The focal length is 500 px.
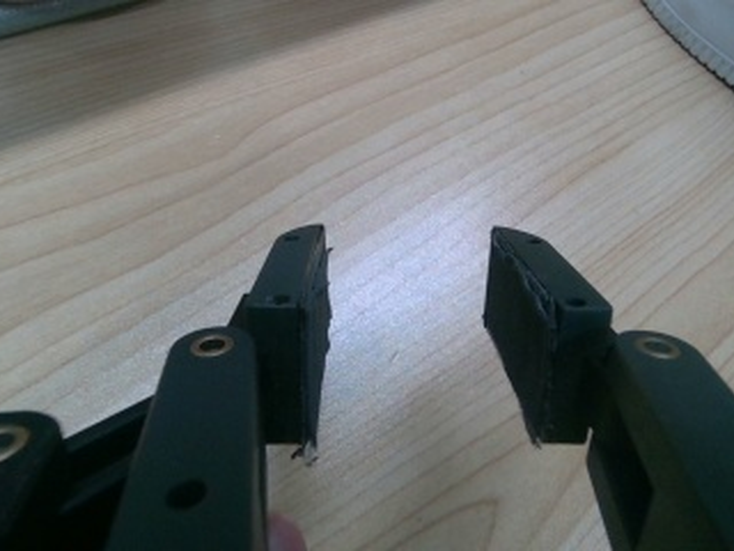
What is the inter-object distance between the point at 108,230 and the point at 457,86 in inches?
5.07

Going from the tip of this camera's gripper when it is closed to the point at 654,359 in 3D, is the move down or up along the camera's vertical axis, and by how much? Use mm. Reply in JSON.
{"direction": "down", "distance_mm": 16}

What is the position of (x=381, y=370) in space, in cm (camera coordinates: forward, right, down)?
(12.9, 0.4, 2.5)

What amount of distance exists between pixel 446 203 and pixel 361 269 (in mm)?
38

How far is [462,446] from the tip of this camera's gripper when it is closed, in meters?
0.052

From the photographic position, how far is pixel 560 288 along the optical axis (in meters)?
0.080

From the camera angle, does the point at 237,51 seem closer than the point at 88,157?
No

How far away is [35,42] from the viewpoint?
0.534 ft

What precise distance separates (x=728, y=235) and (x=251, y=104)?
6.68 inches

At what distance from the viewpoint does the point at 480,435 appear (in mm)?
124

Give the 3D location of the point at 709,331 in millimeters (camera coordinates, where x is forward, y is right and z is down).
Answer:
(149, 105, 17)

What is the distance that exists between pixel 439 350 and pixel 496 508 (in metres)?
0.041

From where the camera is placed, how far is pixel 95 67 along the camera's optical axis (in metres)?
0.162

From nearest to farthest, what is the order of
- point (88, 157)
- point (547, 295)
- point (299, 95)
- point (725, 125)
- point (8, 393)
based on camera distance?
point (547, 295), point (8, 393), point (88, 157), point (299, 95), point (725, 125)

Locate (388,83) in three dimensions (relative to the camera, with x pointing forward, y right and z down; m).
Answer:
(0.180, 0.008, -0.069)

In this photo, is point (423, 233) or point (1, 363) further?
point (423, 233)

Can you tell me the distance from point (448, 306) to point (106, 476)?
0.318 feet

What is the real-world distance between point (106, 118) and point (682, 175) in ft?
0.651

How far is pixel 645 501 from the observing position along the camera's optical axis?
0.210 feet

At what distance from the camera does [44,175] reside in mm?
141

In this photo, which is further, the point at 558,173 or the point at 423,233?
the point at 558,173

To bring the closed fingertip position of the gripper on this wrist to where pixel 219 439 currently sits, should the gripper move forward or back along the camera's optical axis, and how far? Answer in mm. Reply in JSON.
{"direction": "back", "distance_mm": 52}

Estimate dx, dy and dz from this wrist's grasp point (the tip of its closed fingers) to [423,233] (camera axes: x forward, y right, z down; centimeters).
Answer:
(4.3, 1.0, -0.8)

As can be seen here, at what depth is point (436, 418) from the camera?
12.5 centimetres

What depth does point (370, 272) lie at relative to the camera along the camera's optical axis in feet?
0.466

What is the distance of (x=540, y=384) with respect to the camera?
0.081 meters

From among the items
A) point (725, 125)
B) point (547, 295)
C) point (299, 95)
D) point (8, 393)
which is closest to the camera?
point (547, 295)
